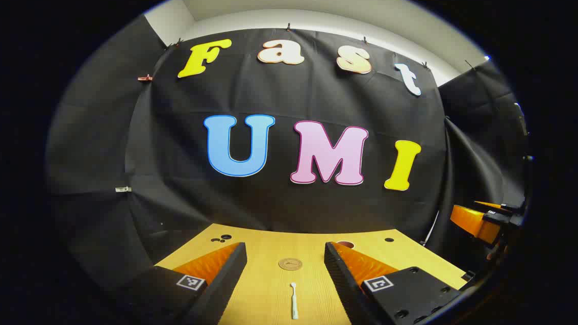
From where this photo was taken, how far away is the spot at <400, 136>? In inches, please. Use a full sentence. The spot at <400, 136> sits 28.4 in from the camera.
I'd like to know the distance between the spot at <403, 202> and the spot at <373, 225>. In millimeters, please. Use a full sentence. From the spot at <403, 202> to the spot at <373, 225> it is 235 mm.
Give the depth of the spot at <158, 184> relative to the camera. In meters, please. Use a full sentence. The depth of the spot at <158, 184> is 0.642 m.
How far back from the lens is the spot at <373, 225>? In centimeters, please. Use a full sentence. The distance between the lens and the spot at <373, 225> is 77.6 cm.
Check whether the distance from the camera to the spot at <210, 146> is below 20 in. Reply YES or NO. NO.
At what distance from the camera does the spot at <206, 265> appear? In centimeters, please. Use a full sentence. The spot at <206, 265> has a depth from the camera of 9.4 cm.
